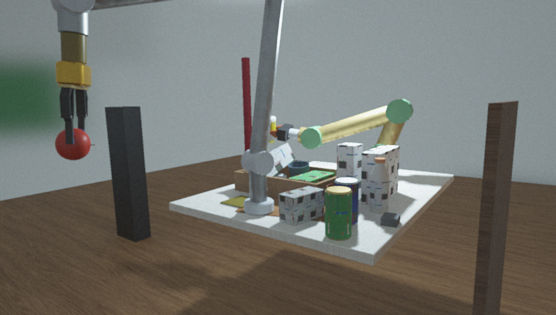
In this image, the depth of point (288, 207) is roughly 92.7 centimetres.
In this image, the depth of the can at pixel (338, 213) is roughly 80.5 centimetres.
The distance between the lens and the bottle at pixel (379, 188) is 99.9 centimetres.
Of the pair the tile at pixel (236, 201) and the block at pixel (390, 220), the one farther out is the tile.
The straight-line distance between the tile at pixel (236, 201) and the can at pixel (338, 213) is 44.8 centimetres.
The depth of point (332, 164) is 184.7 centimetres.
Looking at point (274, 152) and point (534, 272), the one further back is point (534, 272).
